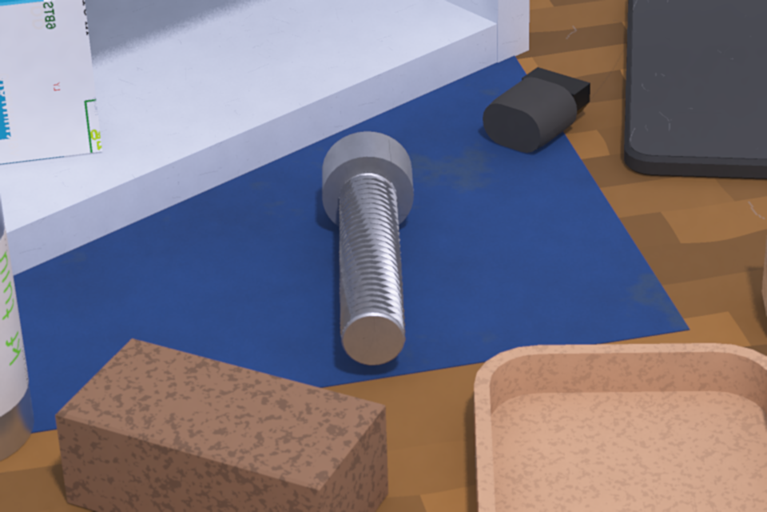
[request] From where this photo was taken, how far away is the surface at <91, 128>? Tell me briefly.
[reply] 69.9cm.
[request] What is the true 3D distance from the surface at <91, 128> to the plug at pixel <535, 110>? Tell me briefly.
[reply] Looks like 15.9cm.
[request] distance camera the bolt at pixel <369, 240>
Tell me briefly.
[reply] Depth: 63.6cm.
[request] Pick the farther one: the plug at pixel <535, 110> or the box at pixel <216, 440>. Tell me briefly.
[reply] The plug lies farther out.
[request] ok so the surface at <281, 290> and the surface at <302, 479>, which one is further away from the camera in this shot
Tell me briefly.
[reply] The surface at <281, 290> is more distant.
